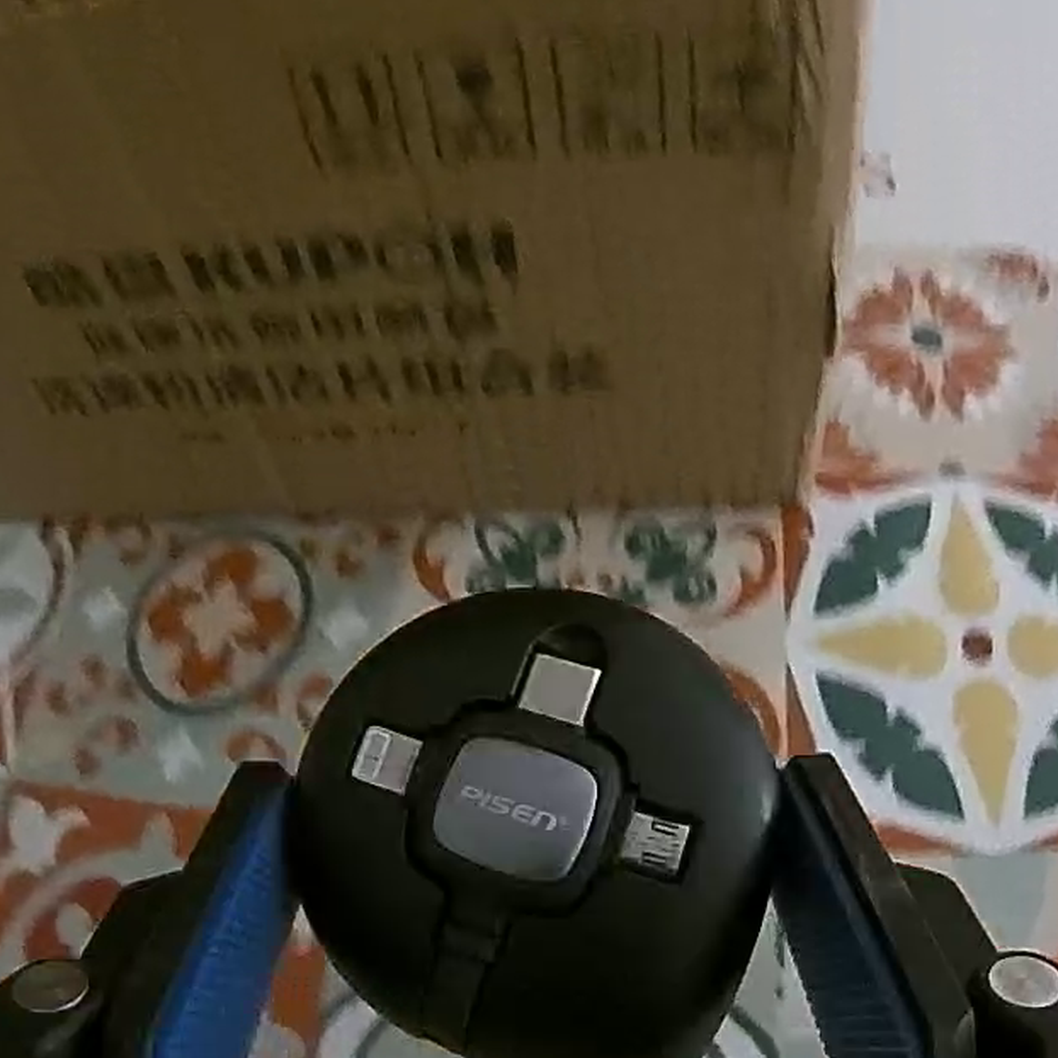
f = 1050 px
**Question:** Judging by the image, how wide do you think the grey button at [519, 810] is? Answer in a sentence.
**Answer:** That'd be about 1.5 centimeters.

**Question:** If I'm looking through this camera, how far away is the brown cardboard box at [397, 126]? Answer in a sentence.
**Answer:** I'd estimate 16.7 centimeters.

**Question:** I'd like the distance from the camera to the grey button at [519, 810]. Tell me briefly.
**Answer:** Close to 10.1 centimeters.

